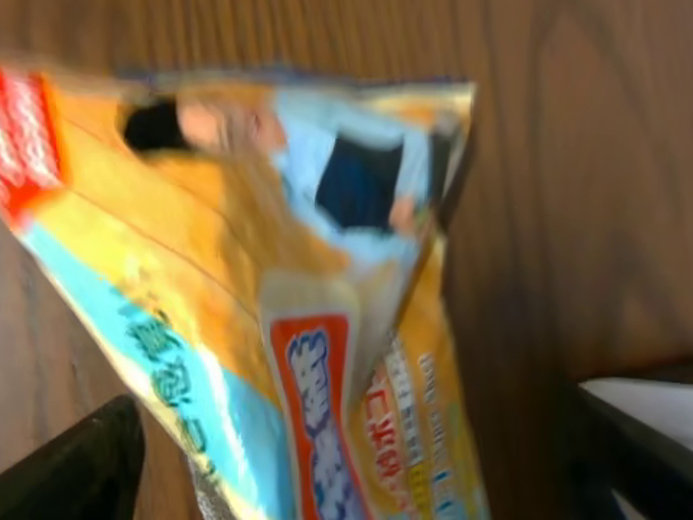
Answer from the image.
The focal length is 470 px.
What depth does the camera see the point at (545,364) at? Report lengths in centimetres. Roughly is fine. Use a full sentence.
The point at (545,364) appears at a camera distance of 18 centimetres.

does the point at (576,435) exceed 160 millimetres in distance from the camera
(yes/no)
no

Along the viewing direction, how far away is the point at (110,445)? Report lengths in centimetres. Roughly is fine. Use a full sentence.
The camera is separated from the point at (110,445) by 8 centimetres.

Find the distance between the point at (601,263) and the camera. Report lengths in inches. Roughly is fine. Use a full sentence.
The point at (601,263) sits 8 inches from the camera.

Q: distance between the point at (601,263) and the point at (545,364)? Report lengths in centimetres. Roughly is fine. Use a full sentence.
The estimated distance from the point at (545,364) to the point at (601,263) is 5 centimetres.

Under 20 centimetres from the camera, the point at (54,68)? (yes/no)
yes

